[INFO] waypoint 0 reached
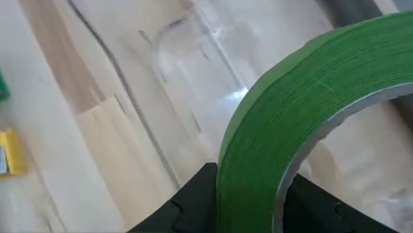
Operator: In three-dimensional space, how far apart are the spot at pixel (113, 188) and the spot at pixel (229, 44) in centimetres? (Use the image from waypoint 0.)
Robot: About 15 centimetres.
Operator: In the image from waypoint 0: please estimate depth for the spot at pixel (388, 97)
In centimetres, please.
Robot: About 8 centimetres.
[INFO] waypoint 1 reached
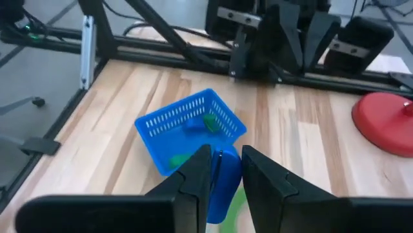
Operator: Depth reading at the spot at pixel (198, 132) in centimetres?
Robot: About 40 centimetres.
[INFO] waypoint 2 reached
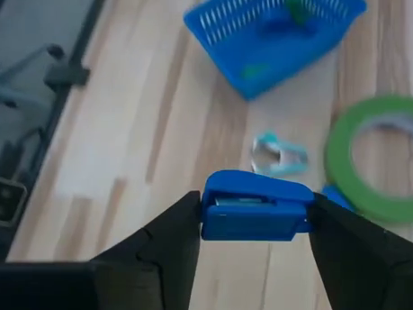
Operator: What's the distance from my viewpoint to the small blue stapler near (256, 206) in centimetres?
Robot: About 10 centimetres.
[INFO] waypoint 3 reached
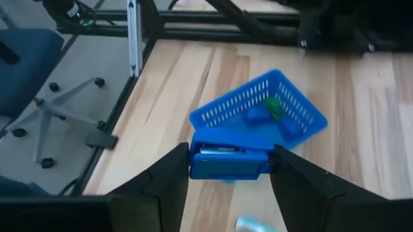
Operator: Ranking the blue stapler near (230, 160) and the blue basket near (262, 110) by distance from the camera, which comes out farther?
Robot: The blue basket.
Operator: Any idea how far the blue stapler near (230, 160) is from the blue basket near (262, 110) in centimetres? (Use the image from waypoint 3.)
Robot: About 27 centimetres.
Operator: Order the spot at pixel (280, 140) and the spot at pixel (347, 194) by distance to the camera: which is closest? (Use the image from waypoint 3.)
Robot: The spot at pixel (347, 194).
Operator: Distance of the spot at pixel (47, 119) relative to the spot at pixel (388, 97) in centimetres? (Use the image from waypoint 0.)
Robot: About 25 centimetres.
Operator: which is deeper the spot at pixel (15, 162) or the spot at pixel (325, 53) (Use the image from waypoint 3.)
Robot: The spot at pixel (15, 162).
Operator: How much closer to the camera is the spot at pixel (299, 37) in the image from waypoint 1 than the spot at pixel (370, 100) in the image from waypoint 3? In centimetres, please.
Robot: 13 centimetres.
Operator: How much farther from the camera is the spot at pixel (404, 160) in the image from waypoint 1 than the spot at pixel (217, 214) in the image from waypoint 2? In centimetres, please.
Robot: 29 centimetres.
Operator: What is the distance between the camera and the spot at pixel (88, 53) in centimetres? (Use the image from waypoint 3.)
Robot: About 176 centimetres.
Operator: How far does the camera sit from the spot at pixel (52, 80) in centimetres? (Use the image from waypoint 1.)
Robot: About 153 centimetres.
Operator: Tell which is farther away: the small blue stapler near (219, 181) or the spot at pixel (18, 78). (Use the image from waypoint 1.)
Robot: The spot at pixel (18, 78).
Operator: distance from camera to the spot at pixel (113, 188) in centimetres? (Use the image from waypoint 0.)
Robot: About 23 centimetres.
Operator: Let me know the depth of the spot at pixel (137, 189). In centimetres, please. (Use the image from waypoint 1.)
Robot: About 33 centimetres.
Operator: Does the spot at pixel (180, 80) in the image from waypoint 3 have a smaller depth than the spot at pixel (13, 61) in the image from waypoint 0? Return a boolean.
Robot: False
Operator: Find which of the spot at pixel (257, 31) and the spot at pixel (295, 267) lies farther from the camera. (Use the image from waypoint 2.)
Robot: The spot at pixel (257, 31).
